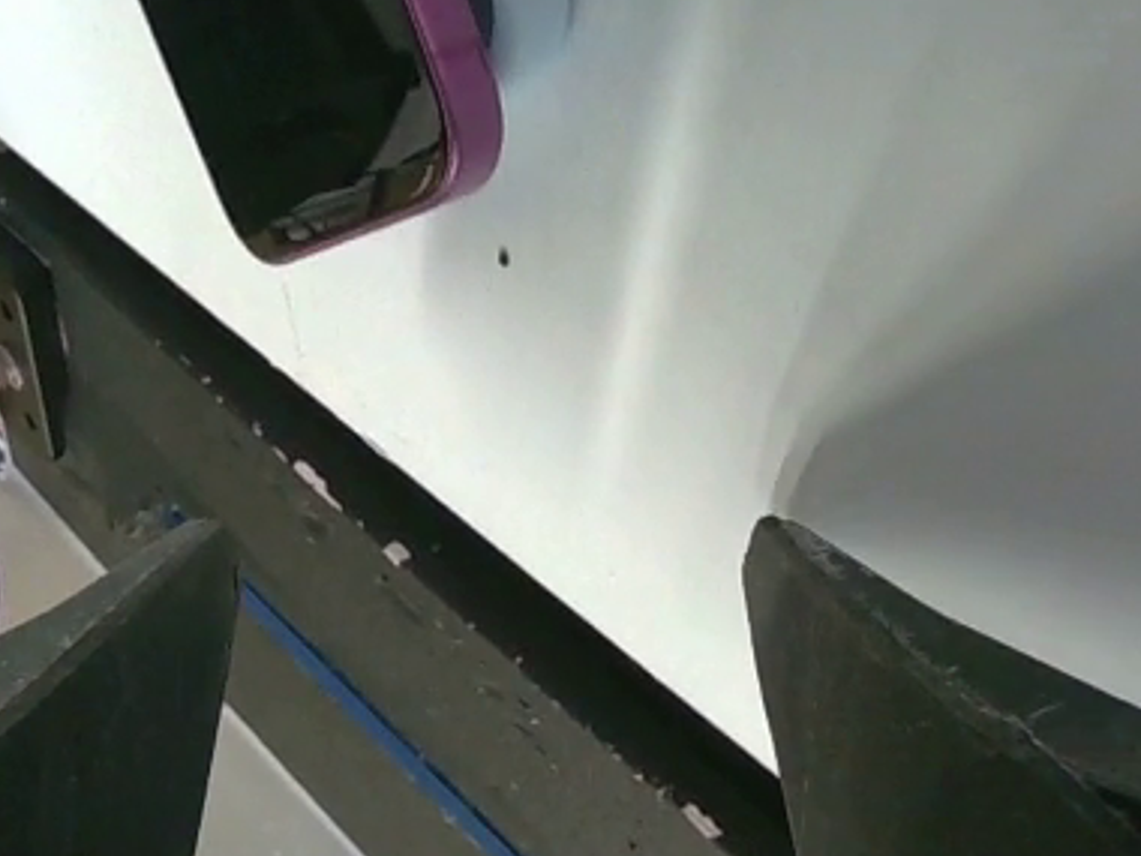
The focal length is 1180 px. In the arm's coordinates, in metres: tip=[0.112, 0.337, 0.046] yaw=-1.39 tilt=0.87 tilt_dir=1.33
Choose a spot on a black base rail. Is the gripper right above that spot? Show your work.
Black base rail: at (517, 710)
Spot straight below the gripper: (641, 430)
Offset right in the image ≈ -0.023 m
Offset up in the image ≈ -0.074 m
Image right, in the arm's axes = (cos(yaw), sin(yaw)) = (cos(-1.39), sin(-1.39)) = (0.180, -0.984)
Image up, in the arm's axes = (-sin(yaw), cos(yaw)) = (0.984, 0.180)
Move = offset right × image right + offset up × image up = -0.023 × (0.180, -0.984) + (-0.074) × (0.984, 0.180) = (-0.077, 0.009) m
New position = tip + move = (0.112, 0.337) + (-0.077, 0.009) = (0.035, 0.346) m
Length of the move = √((-0.077)² + 0.009²) = 0.078 m
Lined up (within 0.02 m)? 0.078 ≥ 0.02, so no
